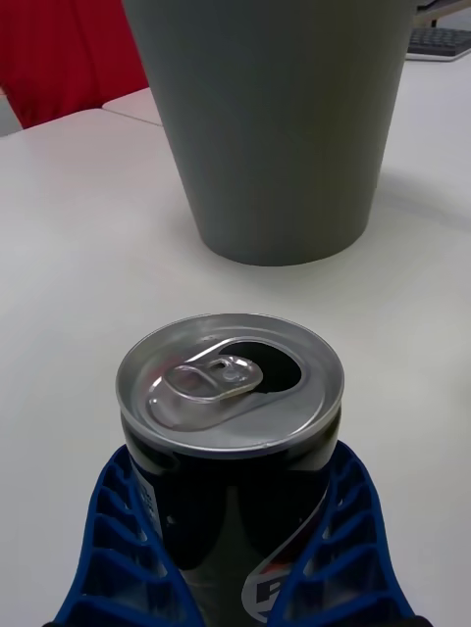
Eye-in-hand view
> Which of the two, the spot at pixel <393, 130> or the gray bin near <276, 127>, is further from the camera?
the spot at pixel <393, 130>
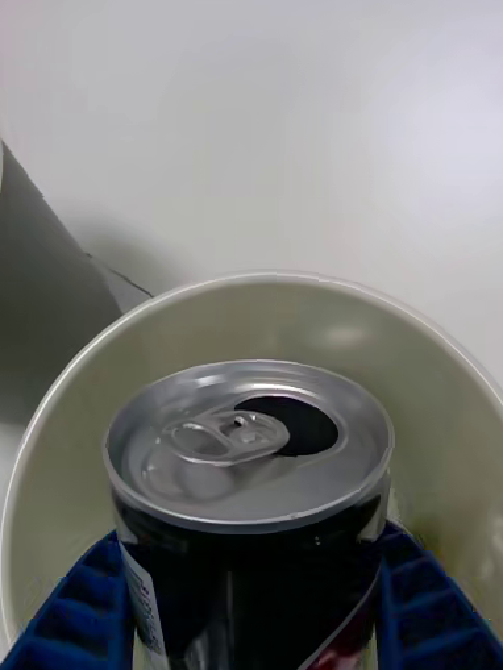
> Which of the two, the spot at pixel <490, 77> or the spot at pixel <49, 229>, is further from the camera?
the spot at pixel <490, 77>
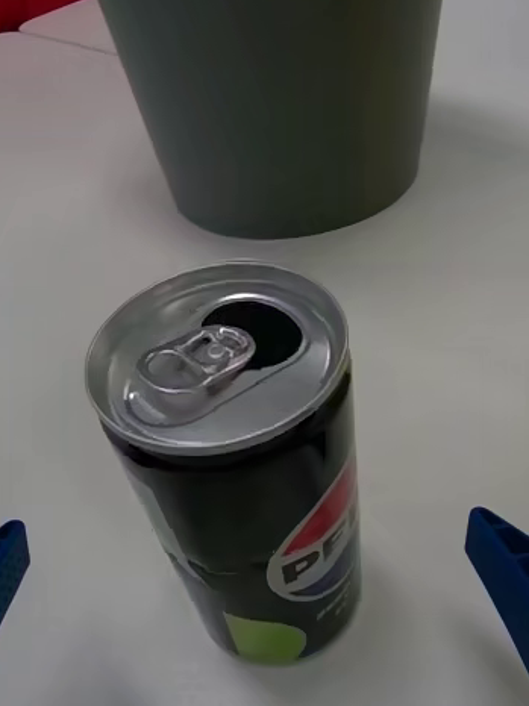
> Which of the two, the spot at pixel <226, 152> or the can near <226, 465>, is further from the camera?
the spot at pixel <226, 152>
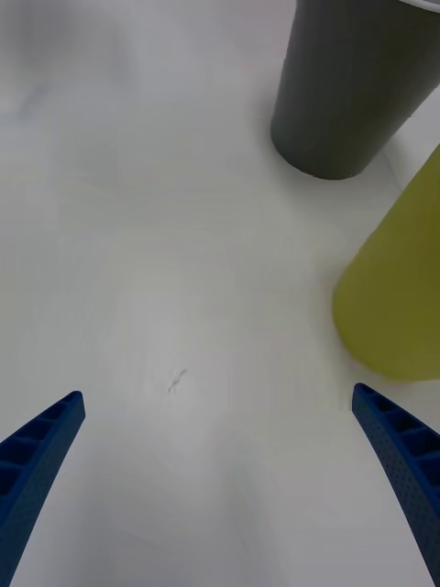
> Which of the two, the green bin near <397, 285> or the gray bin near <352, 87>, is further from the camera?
the gray bin
